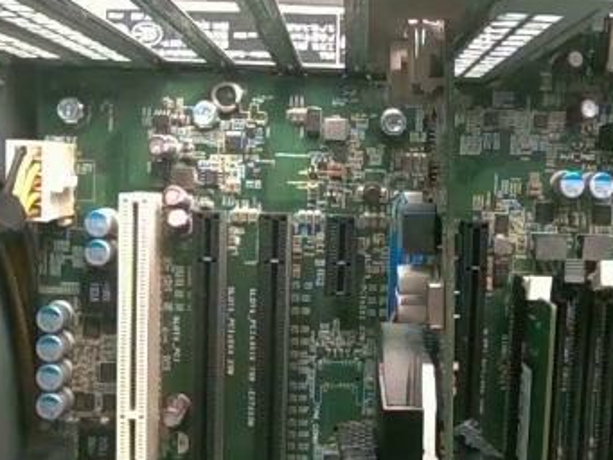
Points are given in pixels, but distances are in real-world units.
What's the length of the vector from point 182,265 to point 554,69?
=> 0.132 m.
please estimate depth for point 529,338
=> 0.209 m.
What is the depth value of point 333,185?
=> 0.224 m.
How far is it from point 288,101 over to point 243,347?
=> 0.079 m.
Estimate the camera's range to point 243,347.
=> 0.228 m.
